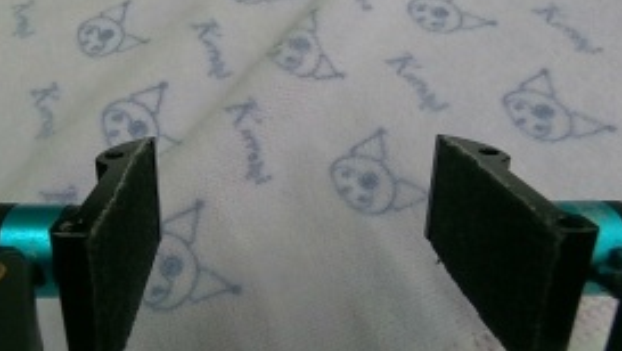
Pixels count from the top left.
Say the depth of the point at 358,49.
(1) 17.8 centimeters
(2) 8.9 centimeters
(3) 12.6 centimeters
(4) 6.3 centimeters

(1)

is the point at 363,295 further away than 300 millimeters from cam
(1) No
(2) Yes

(1)

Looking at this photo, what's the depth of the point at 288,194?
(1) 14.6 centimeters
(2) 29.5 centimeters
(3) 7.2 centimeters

(1)

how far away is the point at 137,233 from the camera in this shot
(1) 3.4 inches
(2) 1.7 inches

(1)

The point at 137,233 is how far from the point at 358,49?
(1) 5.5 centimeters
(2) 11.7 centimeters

(2)

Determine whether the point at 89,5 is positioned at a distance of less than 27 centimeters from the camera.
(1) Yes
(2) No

(1)

